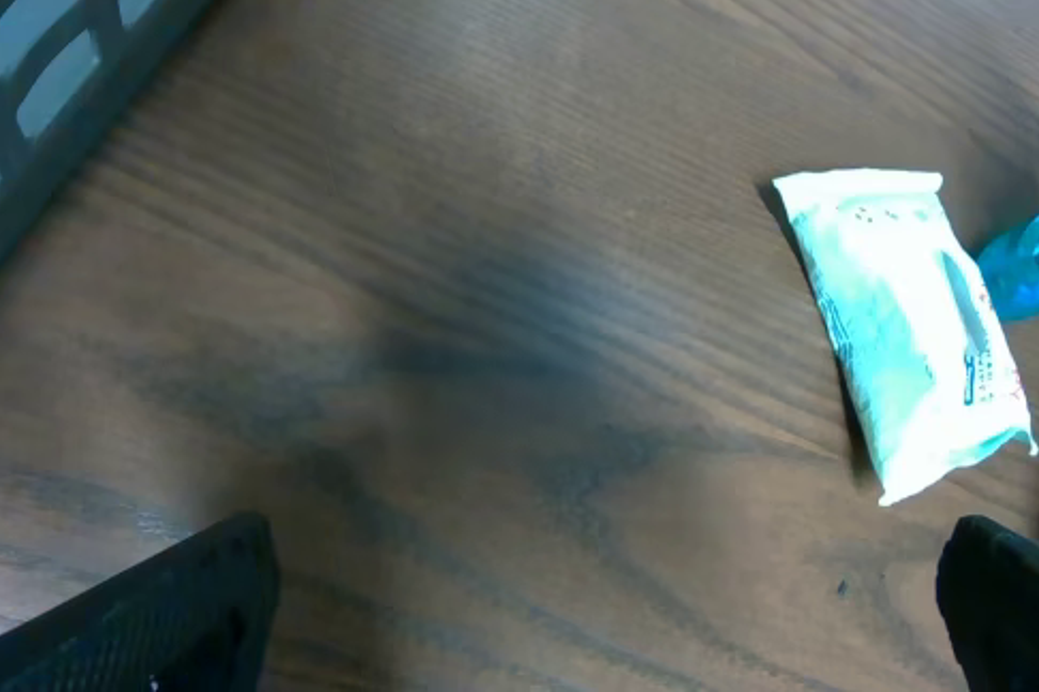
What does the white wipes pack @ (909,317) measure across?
About 0.057 m.
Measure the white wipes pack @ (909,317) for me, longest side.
About 0.114 m.
